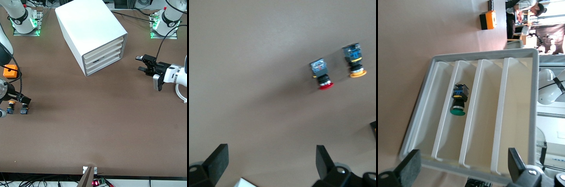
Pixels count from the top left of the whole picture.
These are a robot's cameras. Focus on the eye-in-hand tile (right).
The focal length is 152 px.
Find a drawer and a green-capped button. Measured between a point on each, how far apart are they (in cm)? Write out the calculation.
Drawer: pixel (465, 133), depth ≈ 31.7 cm
Green-capped button: pixel (458, 100), depth ≈ 38.6 cm
Offset in the image plane ≈ 6.9 cm
Depth offset = 38.6 - 31.7 = 6.9 cm
Distance = √(offset in the image plane² + depth offset²) = √(6.9² + 6.9²) = 9.8 cm
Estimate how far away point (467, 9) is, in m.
0.64
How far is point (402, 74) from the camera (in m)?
0.35
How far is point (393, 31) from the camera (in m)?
0.32
